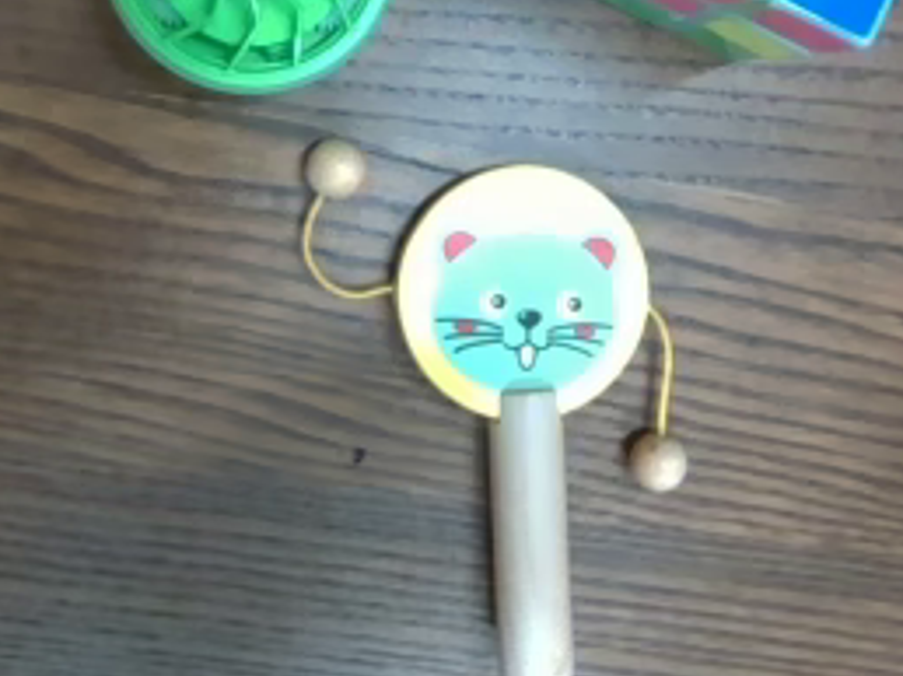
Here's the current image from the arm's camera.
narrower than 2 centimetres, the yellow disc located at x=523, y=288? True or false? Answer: False
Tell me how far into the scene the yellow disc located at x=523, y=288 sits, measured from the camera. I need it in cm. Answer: 22.3 centimetres
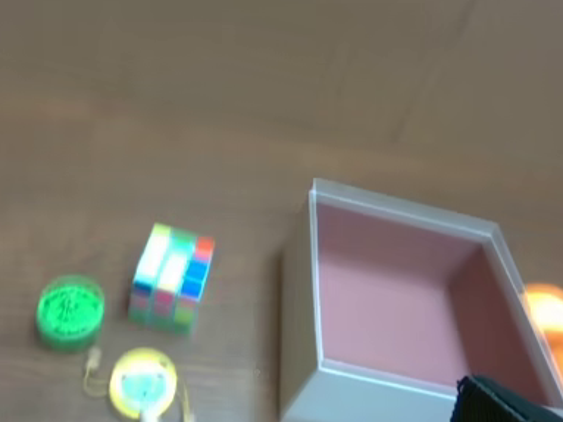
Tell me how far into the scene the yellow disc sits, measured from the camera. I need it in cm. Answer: 36.2 centimetres
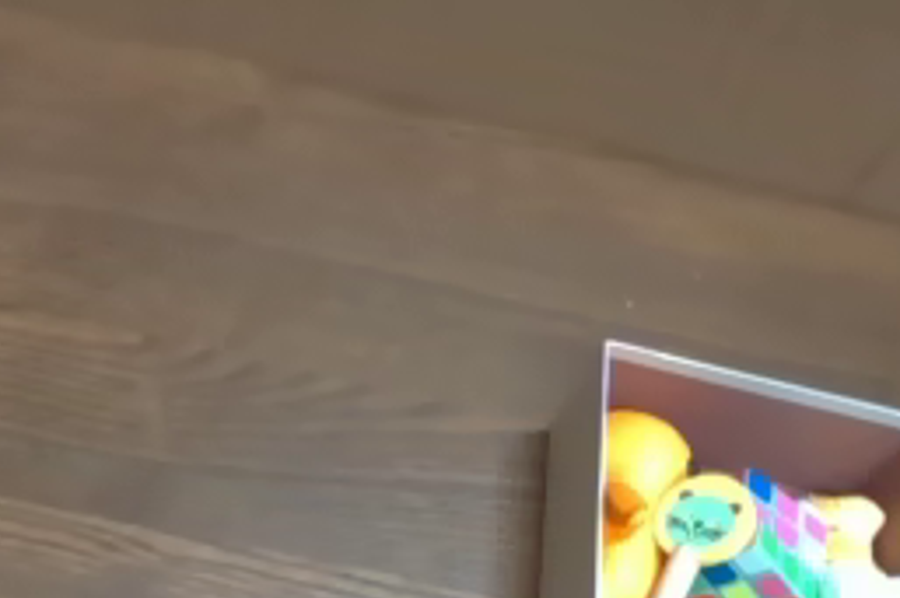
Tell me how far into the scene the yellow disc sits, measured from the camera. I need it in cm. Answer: 57.0 centimetres
